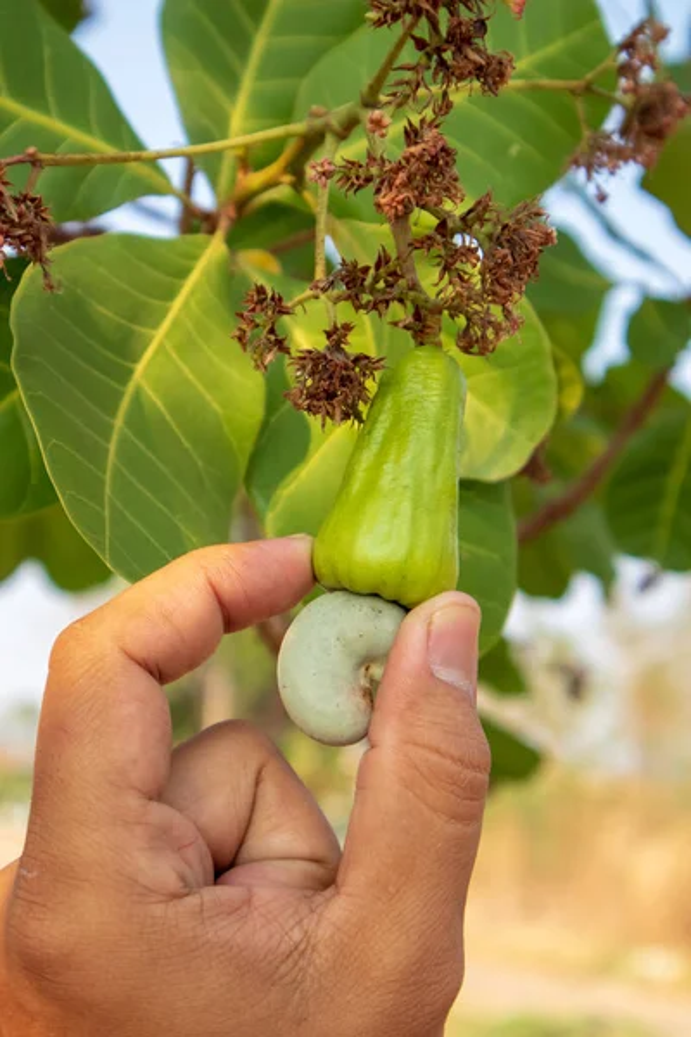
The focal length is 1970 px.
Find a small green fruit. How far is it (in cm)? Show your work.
Pixel: (401, 488)
Endpoints: (377, 591), (432, 346)
Size in the image = sqrt((432 - 377)^2 + (591 - 346)^2) = 251 px
Actual size ≈ 4.9 cm
Depth = focal length * actual size / size in the image = 1970 * 4.9 / 251 = 38.5 cm
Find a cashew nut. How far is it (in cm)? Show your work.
Pixel: (335, 664)
Endpoints: (313, 737), (358, 595)
Size in the image = sqrt((358 - 313)^2 + (737 - 595)^2) = 149 px
Actual size ≈ 2.8 cm
Depth = focal length * actual size / size in the image = 1970 * 2.8 / 149 = 37.0 cm
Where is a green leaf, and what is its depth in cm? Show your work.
Pixel: (140, 391)
Endpoints: (120, 235), (161, 564)
Size in the image = sqrt((161 - 120)^2 + (564 - 235)^2) = 332 px
Actual size ≈ 7.1 cm
Depth = focal length * actual size / size in the image = 1970 * 7.1 / 332 = 42.1 cm
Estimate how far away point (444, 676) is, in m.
0.38
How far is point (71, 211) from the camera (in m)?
0.43
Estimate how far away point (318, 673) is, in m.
0.38
